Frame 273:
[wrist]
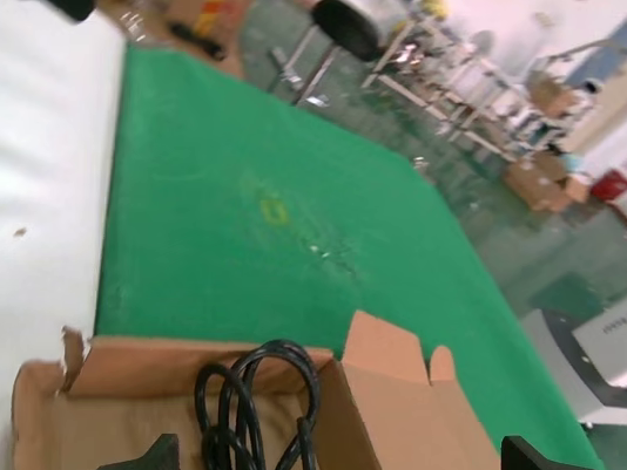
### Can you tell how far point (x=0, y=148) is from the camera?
0.370 m

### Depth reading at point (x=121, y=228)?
0.378 m

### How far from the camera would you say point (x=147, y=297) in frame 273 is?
0.345 m

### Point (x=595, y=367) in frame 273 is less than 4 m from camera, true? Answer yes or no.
yes

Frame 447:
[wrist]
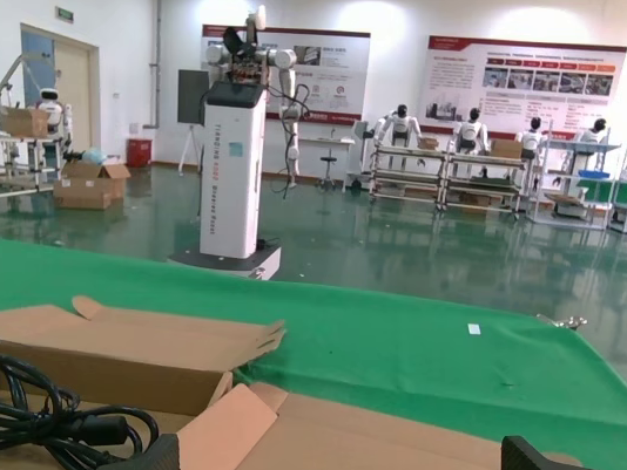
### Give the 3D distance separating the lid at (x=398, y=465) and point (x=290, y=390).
0.154 m

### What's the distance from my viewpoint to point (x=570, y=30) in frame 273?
4.801 m

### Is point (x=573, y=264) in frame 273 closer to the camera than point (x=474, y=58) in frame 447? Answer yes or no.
yes

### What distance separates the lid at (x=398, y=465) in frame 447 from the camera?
0.385 m

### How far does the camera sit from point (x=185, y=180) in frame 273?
0.471 m

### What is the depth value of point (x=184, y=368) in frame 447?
0.437 m

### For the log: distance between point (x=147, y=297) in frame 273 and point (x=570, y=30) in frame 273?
5.654 m

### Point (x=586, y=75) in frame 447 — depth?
6.015 m

